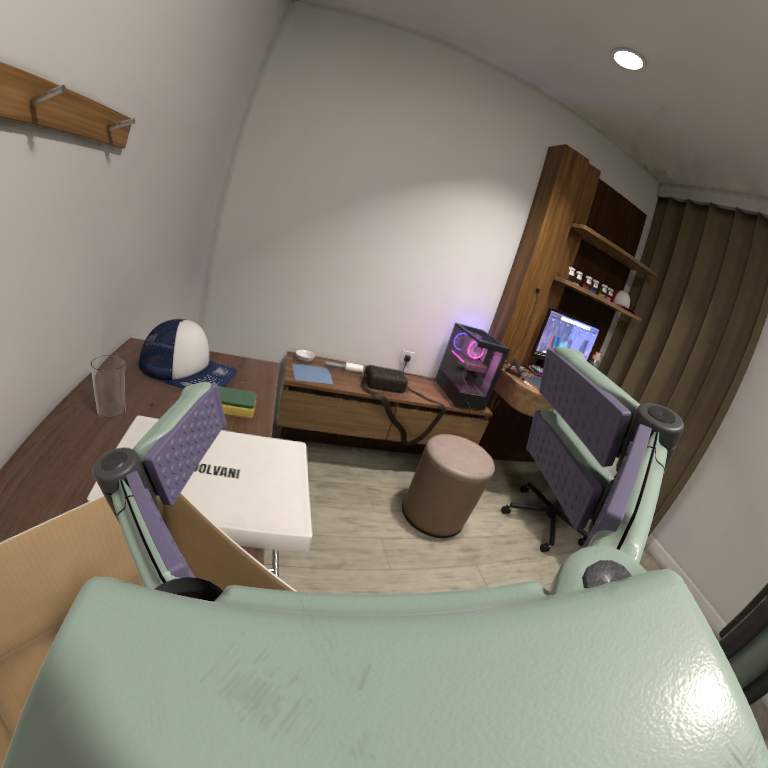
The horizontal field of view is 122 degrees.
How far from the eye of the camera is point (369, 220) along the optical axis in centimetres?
182.3

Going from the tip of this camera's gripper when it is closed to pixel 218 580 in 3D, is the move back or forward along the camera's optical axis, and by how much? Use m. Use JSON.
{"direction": "forward", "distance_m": 0.189}

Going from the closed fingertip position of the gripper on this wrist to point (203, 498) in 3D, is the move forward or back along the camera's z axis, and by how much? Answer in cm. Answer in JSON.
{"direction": "forward", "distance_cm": 32.3}

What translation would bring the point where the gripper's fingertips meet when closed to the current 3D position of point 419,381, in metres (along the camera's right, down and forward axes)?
(0.219, -0.022, 2.074)

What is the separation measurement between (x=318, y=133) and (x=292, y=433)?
1.71 metres

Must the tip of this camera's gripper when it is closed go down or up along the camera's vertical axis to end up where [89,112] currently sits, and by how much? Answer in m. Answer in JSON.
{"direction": "up", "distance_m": 0.477}

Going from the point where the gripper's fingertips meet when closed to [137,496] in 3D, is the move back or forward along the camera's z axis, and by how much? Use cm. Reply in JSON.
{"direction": "back", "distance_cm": 6.1}

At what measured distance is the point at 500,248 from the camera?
6.692ft

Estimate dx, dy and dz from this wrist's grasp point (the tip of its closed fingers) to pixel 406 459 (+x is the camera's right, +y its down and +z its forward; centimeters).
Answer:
(14.7, 48.0, 216.8)

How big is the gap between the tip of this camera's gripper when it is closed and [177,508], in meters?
0.31

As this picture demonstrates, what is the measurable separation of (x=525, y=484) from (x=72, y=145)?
2.67m

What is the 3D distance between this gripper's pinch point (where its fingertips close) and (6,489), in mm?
624

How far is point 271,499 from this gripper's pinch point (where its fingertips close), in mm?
436

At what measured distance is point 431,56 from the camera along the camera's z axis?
142.9 cm

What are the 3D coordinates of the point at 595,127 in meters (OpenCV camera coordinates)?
(1.445, -1.752, 1.733)

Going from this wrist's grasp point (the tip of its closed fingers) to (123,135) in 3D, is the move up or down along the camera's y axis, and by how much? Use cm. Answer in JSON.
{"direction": "up", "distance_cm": 53.0}

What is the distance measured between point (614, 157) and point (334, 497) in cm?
292.0

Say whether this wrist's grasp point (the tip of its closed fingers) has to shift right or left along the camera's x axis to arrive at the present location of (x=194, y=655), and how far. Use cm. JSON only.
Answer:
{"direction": "left", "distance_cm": 1.8}

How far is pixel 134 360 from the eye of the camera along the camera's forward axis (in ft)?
2.58

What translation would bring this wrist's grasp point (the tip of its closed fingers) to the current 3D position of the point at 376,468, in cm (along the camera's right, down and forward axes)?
(-4.3, 49.8, 199.0)
